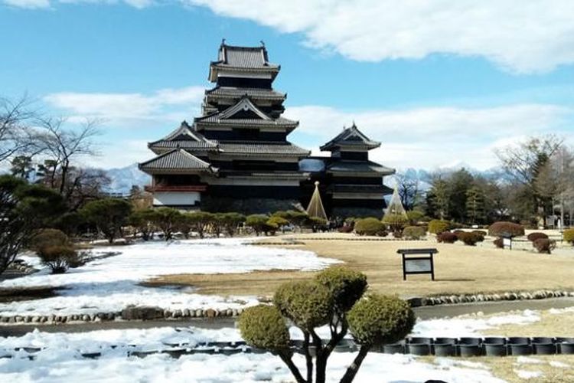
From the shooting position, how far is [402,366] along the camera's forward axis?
6.96 m

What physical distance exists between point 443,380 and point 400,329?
5.17 feet

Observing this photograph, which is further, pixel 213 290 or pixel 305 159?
pixel 305 159

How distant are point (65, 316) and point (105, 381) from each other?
4806mm

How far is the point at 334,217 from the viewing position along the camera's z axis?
5378 centimetres

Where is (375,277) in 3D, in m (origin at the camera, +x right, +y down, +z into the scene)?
(2.64, 2.57, 16.50)

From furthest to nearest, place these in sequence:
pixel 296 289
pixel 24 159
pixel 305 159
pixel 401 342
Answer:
pixel 305 159
pixel 24 159
pixel 401 342
pixel 296 289

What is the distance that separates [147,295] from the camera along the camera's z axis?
1272 cm

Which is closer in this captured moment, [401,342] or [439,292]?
[401,342]

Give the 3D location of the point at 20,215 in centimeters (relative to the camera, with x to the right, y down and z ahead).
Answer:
(-624, 56, 1295)

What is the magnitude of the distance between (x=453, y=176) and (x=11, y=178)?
6502 cm

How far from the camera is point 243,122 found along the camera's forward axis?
52.3 m

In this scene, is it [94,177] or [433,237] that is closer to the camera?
[433,237]

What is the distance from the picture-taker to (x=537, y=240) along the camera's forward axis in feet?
90.4

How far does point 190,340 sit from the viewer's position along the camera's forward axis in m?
8.59

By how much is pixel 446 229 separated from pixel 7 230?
3555cm

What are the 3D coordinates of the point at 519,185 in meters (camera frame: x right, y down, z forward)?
(29.37, -0.73, 69.94)

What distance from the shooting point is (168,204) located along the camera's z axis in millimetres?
46375

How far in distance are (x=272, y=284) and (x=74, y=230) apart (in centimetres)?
2055

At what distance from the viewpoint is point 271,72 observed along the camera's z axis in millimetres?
57000

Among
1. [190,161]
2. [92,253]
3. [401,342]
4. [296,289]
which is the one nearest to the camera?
[296,289]

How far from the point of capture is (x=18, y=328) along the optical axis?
32.8ft

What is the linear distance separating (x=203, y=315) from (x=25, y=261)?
1404cm
